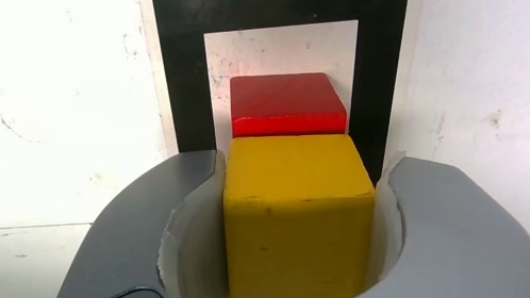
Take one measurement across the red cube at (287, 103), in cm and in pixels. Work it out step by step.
True size: about 3.9 cm
Endpoints: (231, 106), (342, 102)
Size in pixels = sqrt((342 - 231)^2 + (106 - 102)^2) = 111 px
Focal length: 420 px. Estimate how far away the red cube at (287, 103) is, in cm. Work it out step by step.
Distance = focal length * true size / size in pixels = 420 * 3.9 / 111 = 14.8 cm
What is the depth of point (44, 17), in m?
0.163
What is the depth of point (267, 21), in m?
0.163
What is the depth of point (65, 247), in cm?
23.4
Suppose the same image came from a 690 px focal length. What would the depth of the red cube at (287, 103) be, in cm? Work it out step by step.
Distance = focal length * true size / size in pixels = 690 * 3.9 / 111 = 24.2 cm
